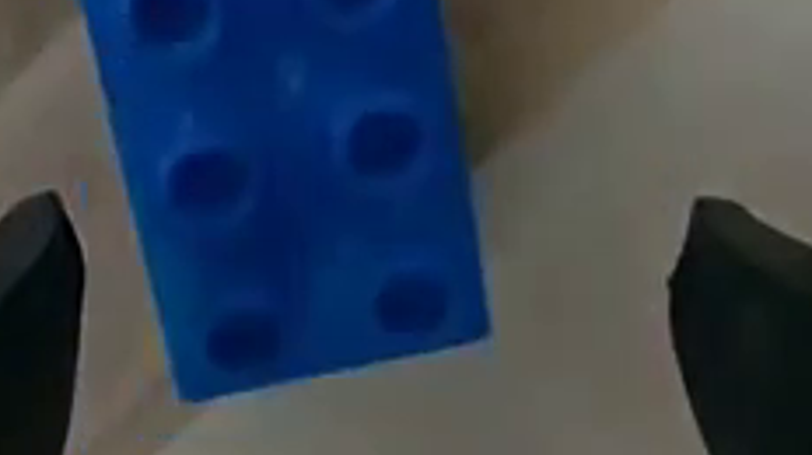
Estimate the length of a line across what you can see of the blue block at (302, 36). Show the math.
Actual size ≈ 3.1 cm
Edge pixels: (100, 77), (443, 8)
Apparent size = √((443 - 100)² + (77 - 8)²) = 350 px
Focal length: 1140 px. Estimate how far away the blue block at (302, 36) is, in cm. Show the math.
Depth = focal length · actual size / apparent size = 1140 · 3.1 / 350 = 10.1 cm
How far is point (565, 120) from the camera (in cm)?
12.9
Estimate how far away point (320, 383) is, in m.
0.136
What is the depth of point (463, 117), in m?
0.128
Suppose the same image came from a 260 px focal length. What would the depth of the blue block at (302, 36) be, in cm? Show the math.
Depth = focal length · actual size / apparent size = 260 · 3.1 / 350 = 2.3 cm
